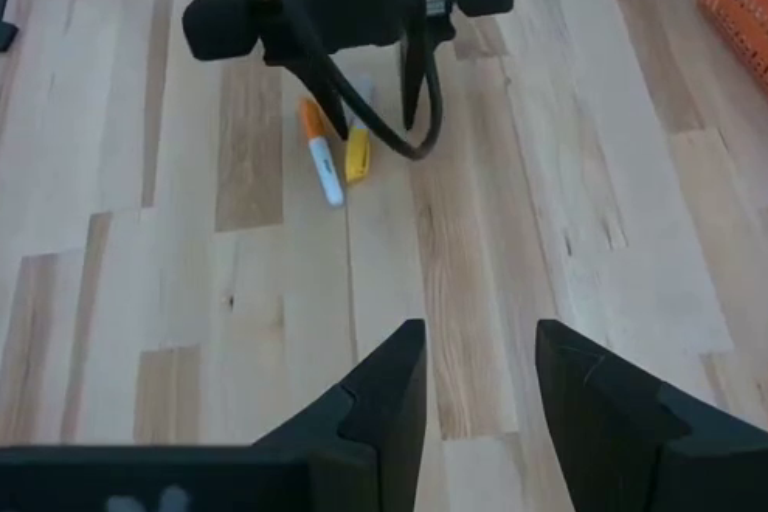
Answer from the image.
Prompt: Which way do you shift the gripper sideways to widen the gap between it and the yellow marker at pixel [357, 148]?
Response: right

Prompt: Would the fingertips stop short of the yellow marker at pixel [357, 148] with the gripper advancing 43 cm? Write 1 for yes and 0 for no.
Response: 0

